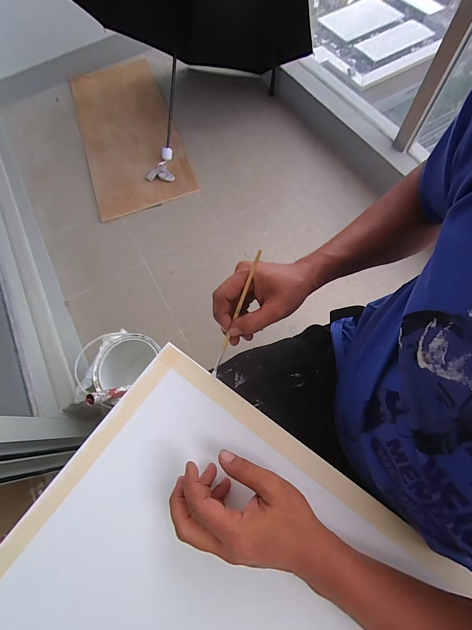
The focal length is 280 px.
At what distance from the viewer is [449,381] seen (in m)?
0.213

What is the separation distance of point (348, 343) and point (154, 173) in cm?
104.2

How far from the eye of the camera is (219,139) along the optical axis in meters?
1.185

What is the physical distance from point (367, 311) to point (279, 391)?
19.6 centimetres

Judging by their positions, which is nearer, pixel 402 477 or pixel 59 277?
pixel 402 477

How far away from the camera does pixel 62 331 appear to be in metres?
0.875

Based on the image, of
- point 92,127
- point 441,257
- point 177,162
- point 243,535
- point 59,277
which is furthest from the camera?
point 92,127

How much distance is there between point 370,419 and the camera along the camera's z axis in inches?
11.83

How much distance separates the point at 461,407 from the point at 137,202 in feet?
3.788

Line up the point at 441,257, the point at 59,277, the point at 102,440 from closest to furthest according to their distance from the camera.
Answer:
the point at 441,257 < the point at 102,440 < the point at 59,277

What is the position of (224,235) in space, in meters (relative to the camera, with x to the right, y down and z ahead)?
(-0.041, -0.290, 1.005)

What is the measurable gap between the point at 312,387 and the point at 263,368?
0.073m

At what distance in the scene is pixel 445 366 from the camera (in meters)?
0.213

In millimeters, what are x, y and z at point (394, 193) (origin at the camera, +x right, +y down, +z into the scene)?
(208, -159, 361)

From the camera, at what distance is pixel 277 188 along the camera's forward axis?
3.505 ft

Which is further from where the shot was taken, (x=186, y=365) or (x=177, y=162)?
(x=177, y=162)

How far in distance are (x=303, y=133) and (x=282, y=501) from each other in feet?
4.187

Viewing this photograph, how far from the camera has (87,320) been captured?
35.78 inches

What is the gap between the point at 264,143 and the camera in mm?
1133

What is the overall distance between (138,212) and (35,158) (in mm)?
576

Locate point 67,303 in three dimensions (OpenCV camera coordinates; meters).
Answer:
(-0.578, -0.040, 0.946)

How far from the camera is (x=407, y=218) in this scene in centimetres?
35.1
